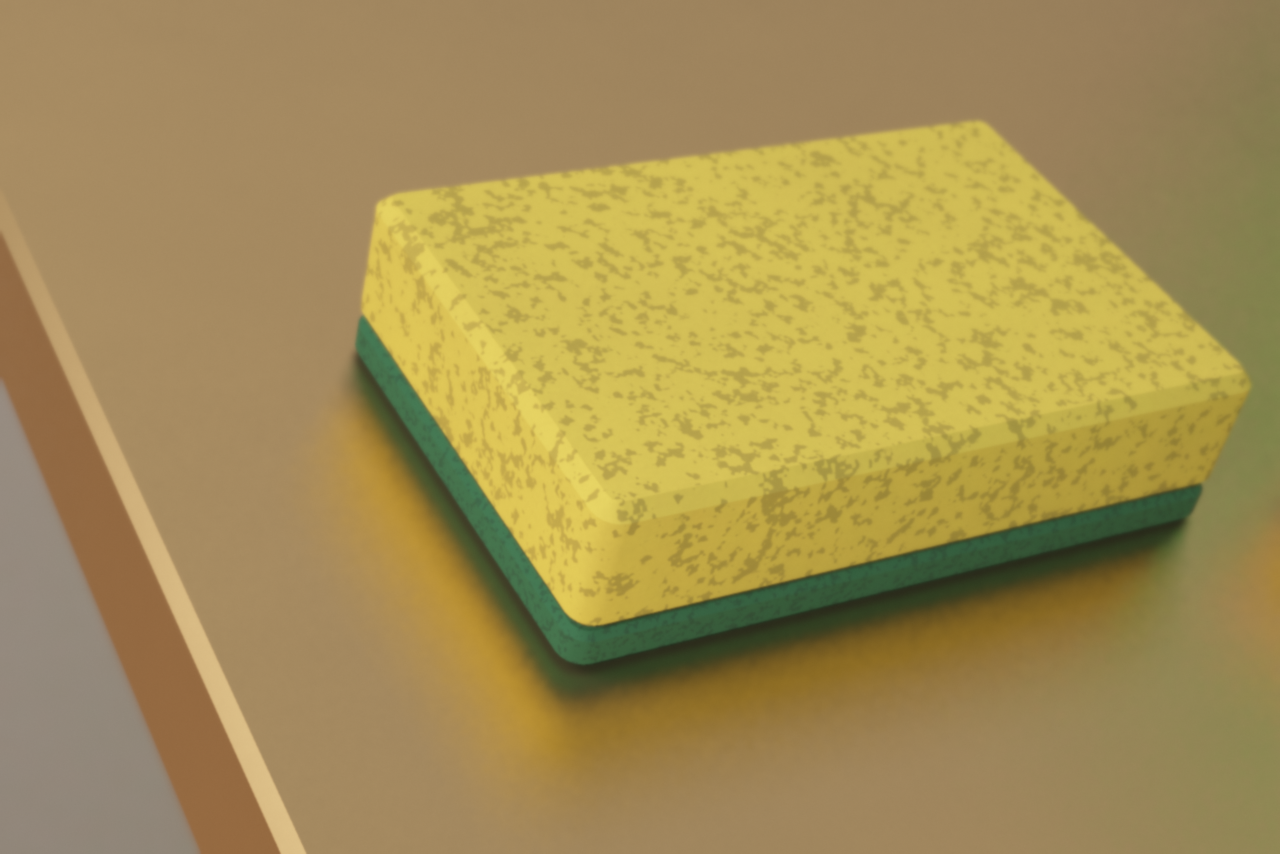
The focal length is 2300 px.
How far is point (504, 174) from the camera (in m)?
0.38
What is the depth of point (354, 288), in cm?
35.0
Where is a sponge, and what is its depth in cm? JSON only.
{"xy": [782, 377], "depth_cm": 30.7}
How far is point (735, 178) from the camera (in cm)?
34.4
